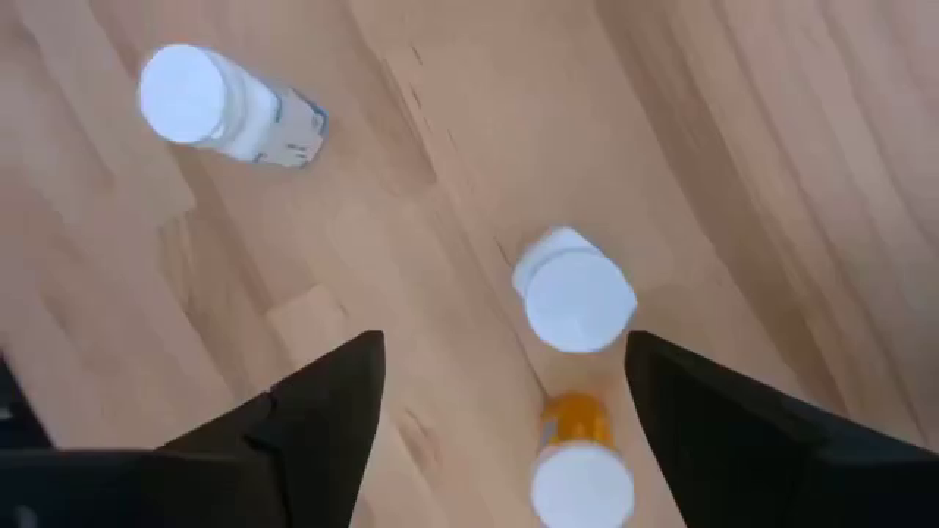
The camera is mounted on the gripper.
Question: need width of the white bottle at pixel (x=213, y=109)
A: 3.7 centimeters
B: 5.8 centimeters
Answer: A

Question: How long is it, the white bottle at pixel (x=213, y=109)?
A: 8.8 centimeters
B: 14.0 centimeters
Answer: A

